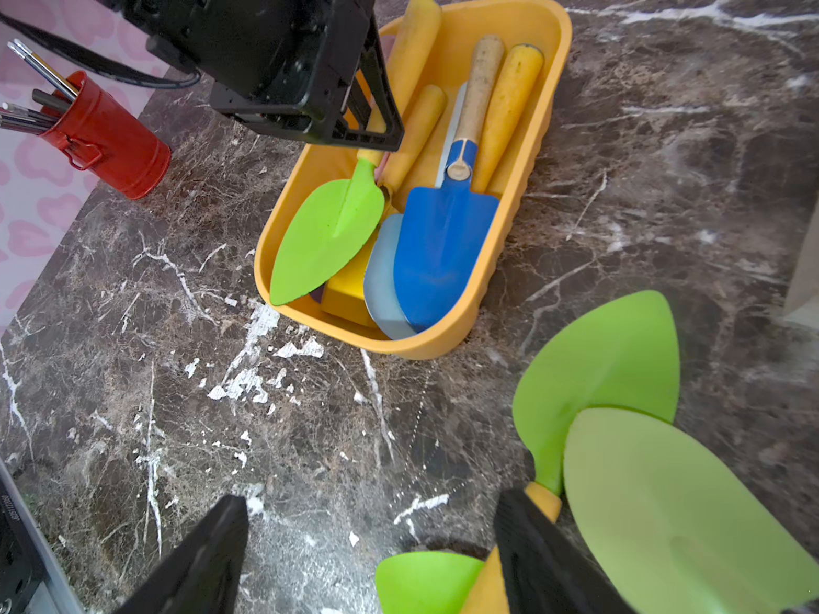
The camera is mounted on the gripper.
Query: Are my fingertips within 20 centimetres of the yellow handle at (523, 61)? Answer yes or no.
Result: No
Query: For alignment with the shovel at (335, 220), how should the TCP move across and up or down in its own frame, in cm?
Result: Left by 2.3 centimetres; up by 3.1 centimetres
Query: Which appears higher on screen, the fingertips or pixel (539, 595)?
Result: The fingertips
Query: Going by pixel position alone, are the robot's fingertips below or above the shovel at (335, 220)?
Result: Below
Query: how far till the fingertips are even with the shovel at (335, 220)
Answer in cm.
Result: 19.2 centimetres
